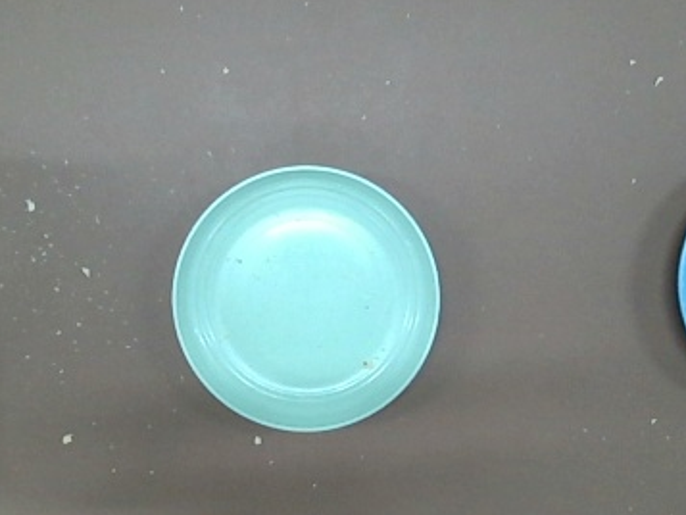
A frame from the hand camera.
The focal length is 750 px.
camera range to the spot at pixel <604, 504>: 59.3 centimeters.
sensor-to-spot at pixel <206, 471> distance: 57.7 centimeters.
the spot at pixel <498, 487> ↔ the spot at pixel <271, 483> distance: 18.1 centimeters.
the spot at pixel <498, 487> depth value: 58.9 centimeters.
